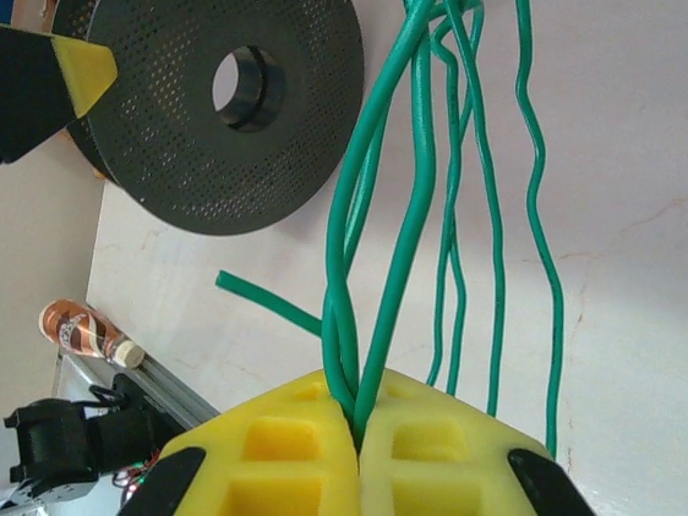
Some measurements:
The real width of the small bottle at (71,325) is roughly 5.3 centimeters.
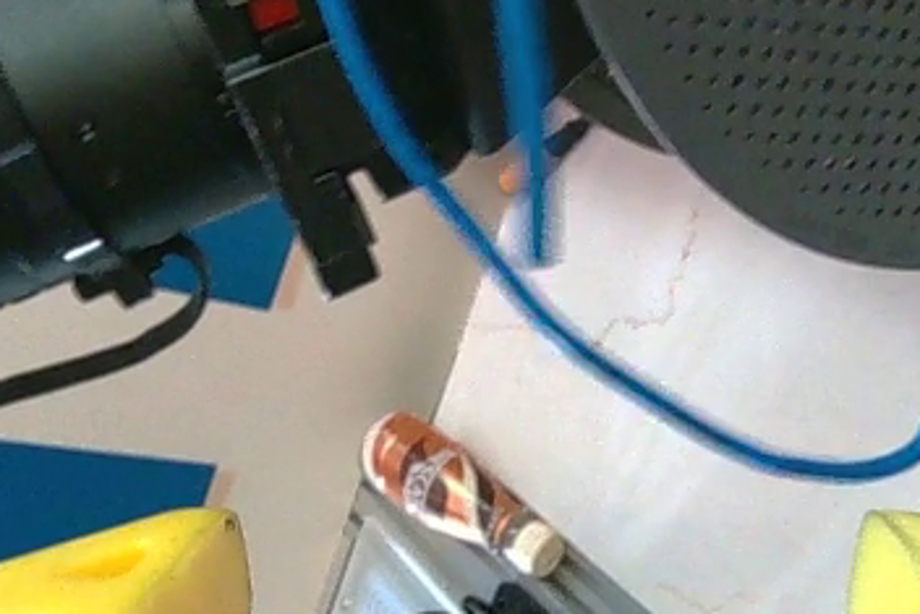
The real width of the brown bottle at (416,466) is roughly 4.4 centimeters.
